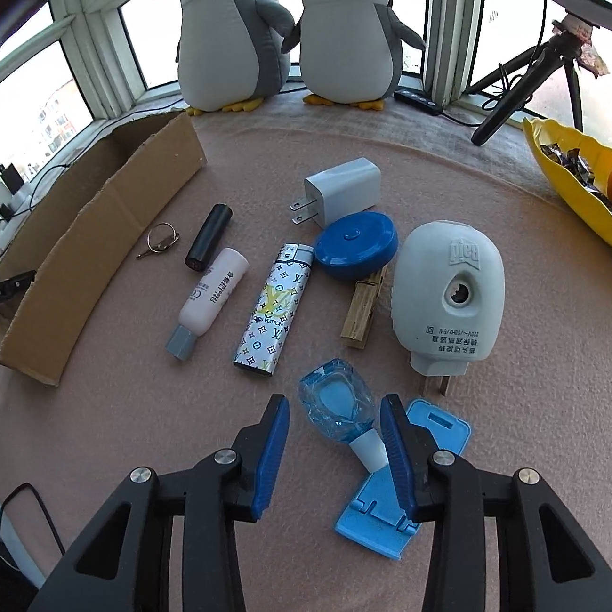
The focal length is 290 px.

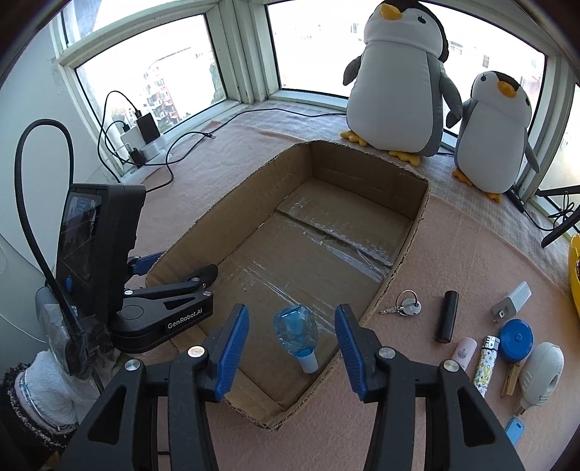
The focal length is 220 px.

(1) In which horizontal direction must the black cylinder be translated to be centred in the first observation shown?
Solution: Right.
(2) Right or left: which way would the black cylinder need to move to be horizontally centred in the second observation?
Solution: Left.
